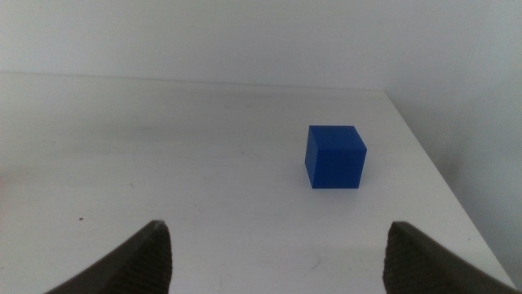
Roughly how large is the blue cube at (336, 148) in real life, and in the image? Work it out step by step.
Physical size ≈ 6.9 cm
Opposite edges: (336, 126), (336, 188)
Size in pixels = 188 - 126 = 62 px
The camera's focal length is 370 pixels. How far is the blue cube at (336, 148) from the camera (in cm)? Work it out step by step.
Distance = focal length · physical size / size in pixels = 370 · 6.9 / 62 = 41.2 cm
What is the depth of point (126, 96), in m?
0.560
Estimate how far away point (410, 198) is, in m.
0.406
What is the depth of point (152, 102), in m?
0.552
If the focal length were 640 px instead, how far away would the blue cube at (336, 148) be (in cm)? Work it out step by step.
Distance = focal length · physical size / size in pixels = 640 · 6.9 / 62 = 71.2 cm
